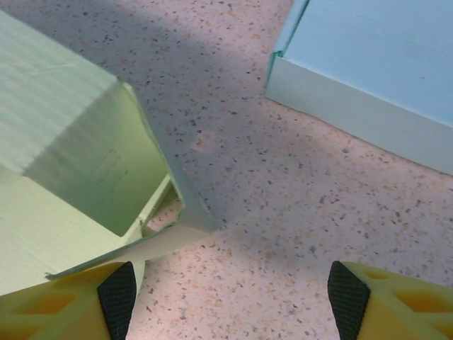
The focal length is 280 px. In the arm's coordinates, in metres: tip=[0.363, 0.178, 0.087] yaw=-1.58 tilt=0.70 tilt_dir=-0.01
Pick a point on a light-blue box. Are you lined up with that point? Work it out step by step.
Light-blue box: pixel (365, 66)
Spot straight below the gripper: (231, 260)
Gap right in the picture ≈ 0.073 m
Gap up in the picture ≈ 0.102 m
Picture right, in the arm's axes = (cos(yaw), sin(yaw)) = (cos(-1.58), sin(-1.58)) = (-0.009, -1.000)
Picture up, in the arm's axes = (-sin(yaw), cos(yaw)) = (1.000, -0.009)
Move = gap right · picture right + gap up · picture up = 0.073 · (-0.009, -1.000) + 0.102 · (1.000, -0.009) = (0.101, -0.074) m
Goal = tip + move = (0.363, 0.178) + (0.101, -0.074) = (0.464, 0.104) m
Length of the move = √(0.101² + (-0.074)²) = 0.125 m
Lined up (within 0.02 m)? 0.125 ≥ 0.02, so no
